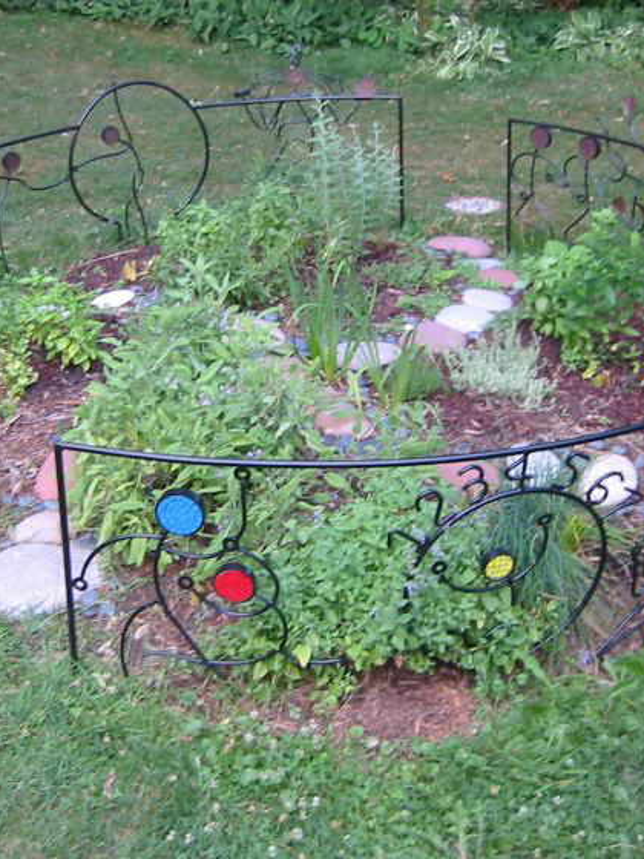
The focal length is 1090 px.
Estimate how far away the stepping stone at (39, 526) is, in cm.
376.4
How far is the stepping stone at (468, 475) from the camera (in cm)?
383.0
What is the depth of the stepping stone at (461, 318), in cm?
494.1
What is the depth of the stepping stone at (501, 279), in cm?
536.3
